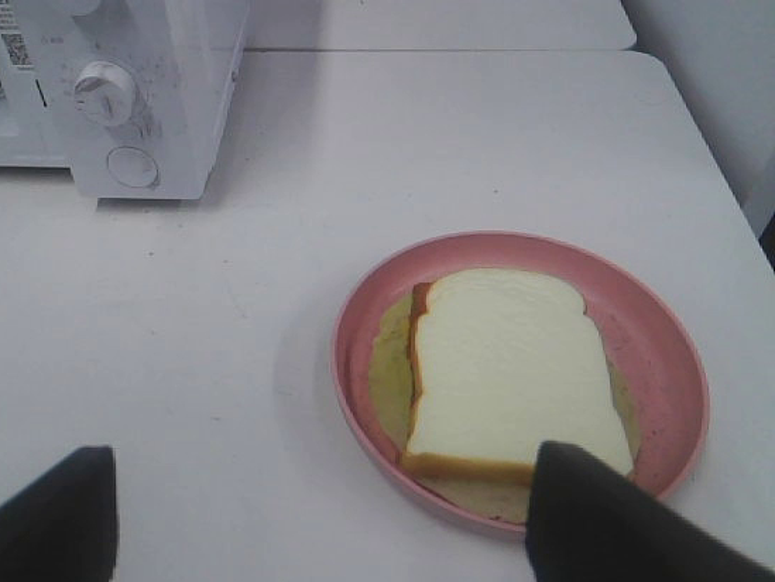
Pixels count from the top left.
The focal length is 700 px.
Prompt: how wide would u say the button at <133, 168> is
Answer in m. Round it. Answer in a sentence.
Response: The physical width of the button at <133, 168> comes out to 0.04 meters.

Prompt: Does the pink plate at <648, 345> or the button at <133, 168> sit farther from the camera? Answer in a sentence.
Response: As for the pink plate at <648, 345> and the button at <133, 168>, the farther away is the button.

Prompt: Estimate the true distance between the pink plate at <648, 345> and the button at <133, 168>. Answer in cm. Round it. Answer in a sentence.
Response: In the real scene, the pink plate at <648, 345> and the button at <133, 168> are separated by 36 centimeters, point to point.

